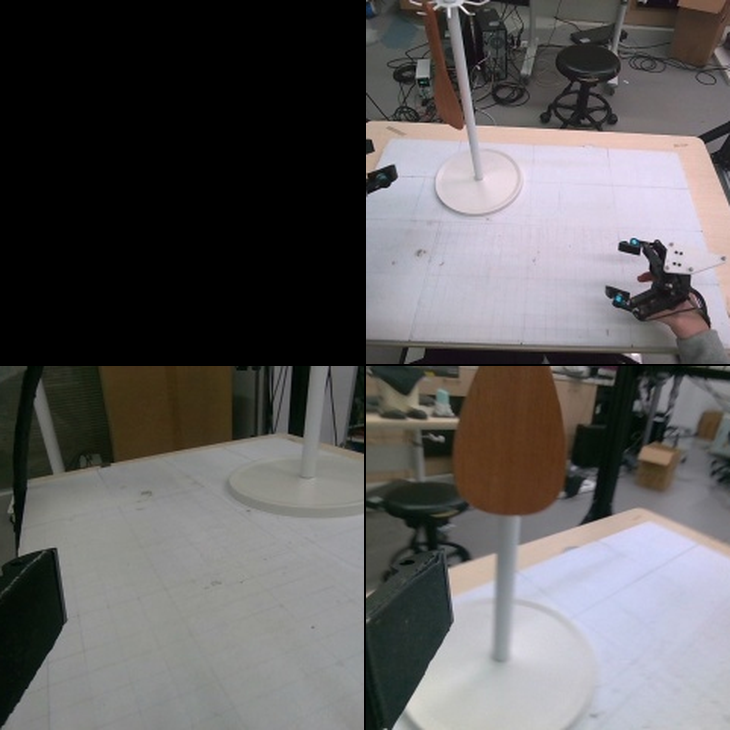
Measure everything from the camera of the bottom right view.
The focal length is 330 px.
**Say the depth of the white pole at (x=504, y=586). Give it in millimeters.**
311 mm

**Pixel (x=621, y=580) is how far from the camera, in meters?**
0.543 m

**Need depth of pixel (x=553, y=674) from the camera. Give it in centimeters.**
35.2 cm

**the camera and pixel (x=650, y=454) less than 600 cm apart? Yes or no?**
yes

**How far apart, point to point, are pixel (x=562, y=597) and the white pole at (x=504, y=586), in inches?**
7.5 in

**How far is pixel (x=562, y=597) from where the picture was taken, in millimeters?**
487 mm

